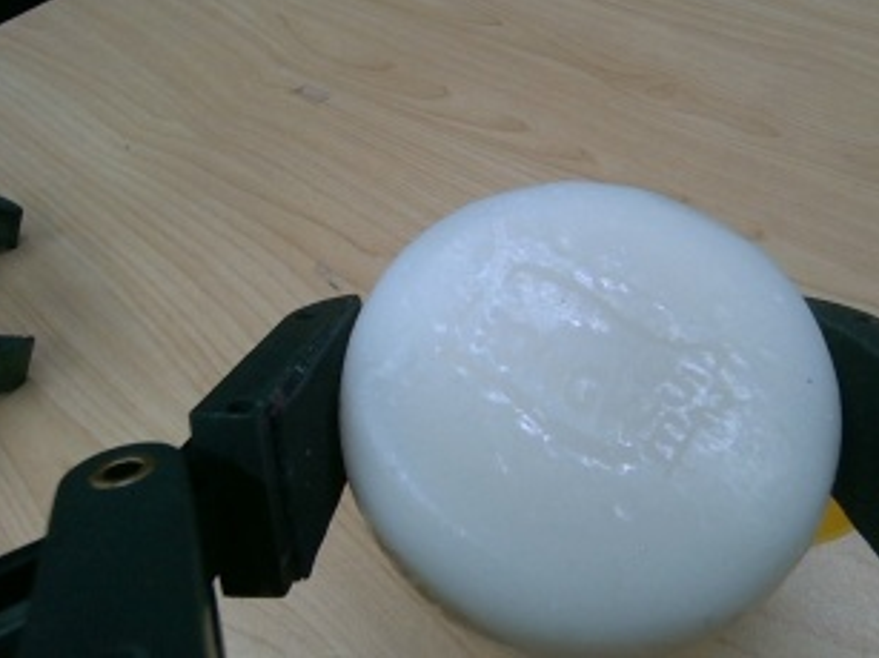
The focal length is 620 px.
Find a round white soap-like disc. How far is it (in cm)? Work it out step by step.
Location: (594, 401)
Opposite edges: (342, 419), (837, 419)
Size in pixels = 837 - 342 = 495 px
Actual size ~ 6.1 cm
Depth = focal length * actual size / size in pixels = 620 * 6.1 / 495 = 7.6 cm
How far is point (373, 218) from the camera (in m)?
0.26
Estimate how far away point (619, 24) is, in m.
0.33
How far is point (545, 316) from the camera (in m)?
0.08
